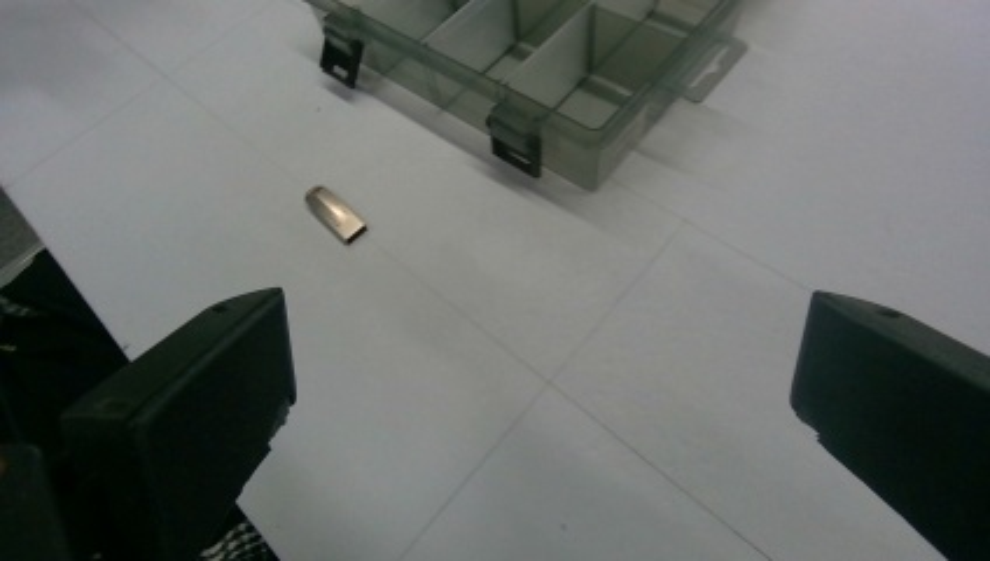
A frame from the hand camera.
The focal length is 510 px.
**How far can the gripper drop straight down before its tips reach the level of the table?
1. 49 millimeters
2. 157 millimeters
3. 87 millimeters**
3

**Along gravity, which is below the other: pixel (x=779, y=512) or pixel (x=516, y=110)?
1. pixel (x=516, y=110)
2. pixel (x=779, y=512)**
2

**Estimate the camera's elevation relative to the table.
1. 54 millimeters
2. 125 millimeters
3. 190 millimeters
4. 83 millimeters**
3

